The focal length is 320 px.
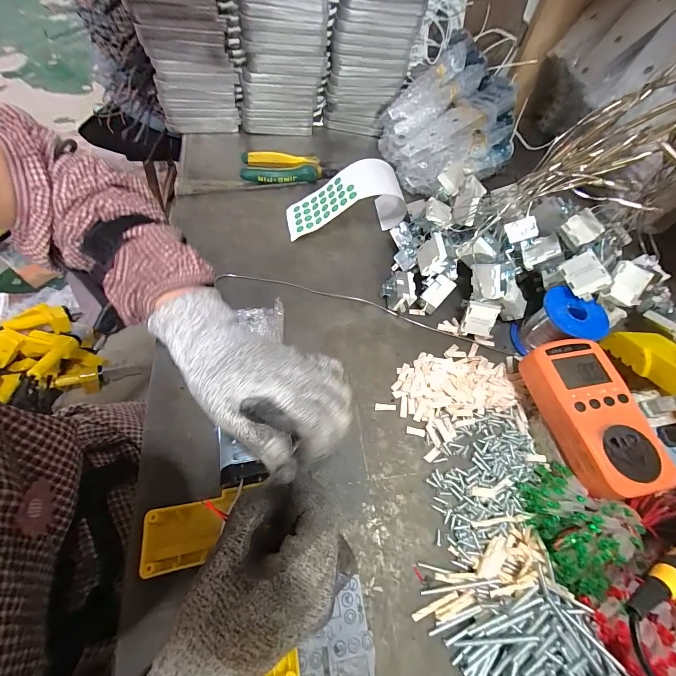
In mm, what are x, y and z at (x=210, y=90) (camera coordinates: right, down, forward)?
(-182, -353, 460)

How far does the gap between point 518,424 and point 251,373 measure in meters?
0.26

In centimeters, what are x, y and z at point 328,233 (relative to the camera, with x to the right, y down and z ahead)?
(-1.2, -13.6, 42.0)

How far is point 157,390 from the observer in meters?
0.32

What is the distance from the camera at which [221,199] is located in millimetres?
435

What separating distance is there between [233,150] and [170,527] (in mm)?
528

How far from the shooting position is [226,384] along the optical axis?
0.21 metres

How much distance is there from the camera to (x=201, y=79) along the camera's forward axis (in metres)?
0.45

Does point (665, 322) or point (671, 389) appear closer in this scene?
point (671, 389)

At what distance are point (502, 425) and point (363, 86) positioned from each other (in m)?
0.49

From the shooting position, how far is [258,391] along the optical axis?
0.684 feet

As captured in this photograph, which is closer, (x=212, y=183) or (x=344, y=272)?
(x=344, y=272)

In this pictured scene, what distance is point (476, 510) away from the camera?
0.28 meters

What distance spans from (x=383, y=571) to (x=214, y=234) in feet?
1.32

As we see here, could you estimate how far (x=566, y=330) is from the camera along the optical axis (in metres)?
0.30

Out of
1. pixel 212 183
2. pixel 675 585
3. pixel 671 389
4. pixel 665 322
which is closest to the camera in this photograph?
pixel 675 585

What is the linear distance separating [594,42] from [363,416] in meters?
0.58

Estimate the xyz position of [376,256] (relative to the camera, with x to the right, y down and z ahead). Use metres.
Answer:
(0.048, -0.104, 0.411)

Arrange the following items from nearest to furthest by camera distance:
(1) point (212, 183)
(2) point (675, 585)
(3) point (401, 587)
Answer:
(2) point (675, 585) < (3) point (401, 587) < (1) point (212, 183)

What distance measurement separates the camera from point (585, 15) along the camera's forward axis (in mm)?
442

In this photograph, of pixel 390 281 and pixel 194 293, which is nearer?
pixel 194 293

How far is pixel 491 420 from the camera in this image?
32.1 centimetres

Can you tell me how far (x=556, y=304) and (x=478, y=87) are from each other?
0.35 m
